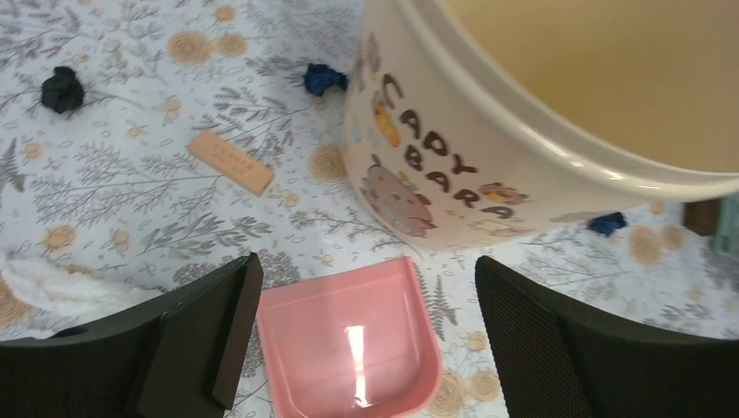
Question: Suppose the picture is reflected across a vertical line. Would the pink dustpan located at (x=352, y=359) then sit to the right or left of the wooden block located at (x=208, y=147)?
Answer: Left

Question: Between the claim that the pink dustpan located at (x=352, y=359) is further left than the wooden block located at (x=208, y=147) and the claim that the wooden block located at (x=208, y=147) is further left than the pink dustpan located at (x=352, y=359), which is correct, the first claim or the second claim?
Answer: The second claim

